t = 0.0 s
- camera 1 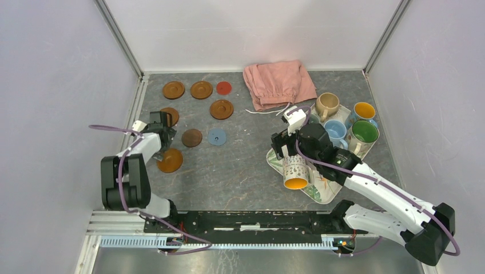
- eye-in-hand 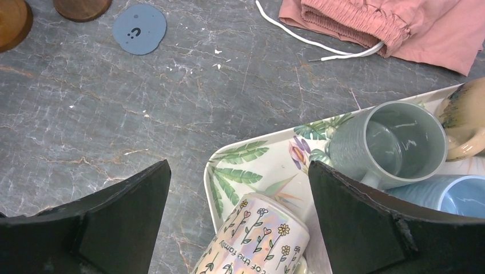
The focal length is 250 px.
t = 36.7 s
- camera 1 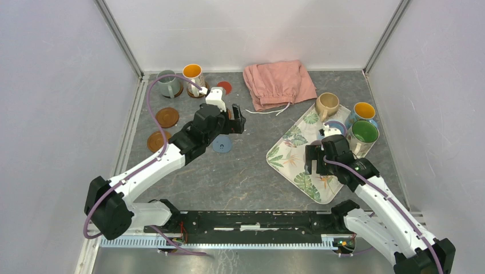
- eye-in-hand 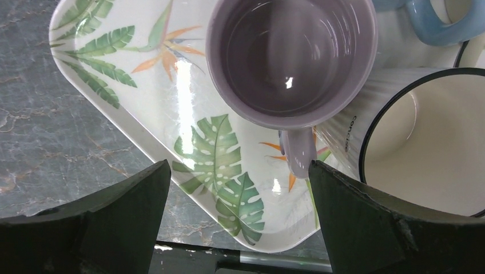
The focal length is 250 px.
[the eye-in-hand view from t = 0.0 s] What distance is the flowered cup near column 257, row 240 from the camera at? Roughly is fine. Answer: around 0.23 meters
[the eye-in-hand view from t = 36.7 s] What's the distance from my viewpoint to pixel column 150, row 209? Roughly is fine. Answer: around 0.12 meters
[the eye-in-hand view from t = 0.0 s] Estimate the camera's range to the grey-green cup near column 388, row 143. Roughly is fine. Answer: around 0.33 meters
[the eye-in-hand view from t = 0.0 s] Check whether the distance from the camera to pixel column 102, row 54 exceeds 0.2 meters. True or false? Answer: true
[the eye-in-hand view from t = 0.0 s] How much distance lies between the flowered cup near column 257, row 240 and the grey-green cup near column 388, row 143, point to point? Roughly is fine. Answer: around 0.23 meters
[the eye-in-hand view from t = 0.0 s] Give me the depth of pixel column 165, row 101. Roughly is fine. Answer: around 0.36 meters
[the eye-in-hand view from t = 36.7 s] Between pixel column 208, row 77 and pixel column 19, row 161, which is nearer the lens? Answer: pixel column 208, row 77
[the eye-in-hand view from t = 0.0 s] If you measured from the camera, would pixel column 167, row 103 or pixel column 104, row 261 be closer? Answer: pixel column 104, row 261
